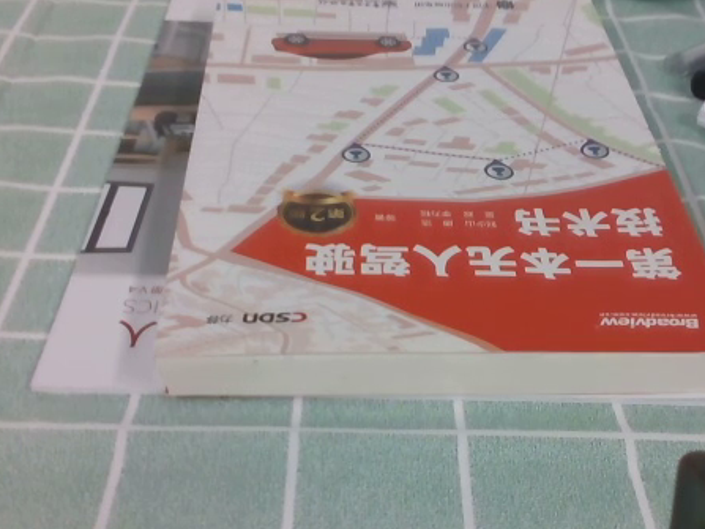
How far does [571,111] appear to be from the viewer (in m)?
0.408

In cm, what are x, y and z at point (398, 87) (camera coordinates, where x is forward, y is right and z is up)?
(42.8, 2.0, 7.8)

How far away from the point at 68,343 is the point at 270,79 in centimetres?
16.6

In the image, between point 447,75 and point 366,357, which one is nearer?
point 366,357

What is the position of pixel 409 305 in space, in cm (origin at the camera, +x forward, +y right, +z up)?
(31.1, 1.8, -1.3)

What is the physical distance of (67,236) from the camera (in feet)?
1.233

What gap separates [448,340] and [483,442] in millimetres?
34

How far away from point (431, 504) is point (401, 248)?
9.9 centimetres

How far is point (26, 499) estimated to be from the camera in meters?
0.279

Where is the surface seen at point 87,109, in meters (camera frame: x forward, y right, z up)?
(0.449, -0.120, 0.070)

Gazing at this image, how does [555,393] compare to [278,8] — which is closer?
[555,393]

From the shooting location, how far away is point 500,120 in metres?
0.403

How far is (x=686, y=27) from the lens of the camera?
0.490 m

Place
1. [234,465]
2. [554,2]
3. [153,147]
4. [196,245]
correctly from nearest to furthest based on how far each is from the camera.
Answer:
[234,465], [196,245], [153,147], [554,2]

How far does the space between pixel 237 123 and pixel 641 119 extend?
0.553ft

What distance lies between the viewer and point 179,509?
27.3 centimetres

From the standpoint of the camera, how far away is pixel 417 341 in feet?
0.975

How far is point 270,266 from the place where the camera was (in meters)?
0.330

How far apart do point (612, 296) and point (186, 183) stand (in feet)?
0.545

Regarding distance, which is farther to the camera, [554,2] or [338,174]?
[554,2]

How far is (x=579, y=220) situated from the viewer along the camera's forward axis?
1.129 feet

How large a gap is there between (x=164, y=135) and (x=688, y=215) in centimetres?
21.8

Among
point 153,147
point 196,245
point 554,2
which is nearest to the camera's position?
point 196,245
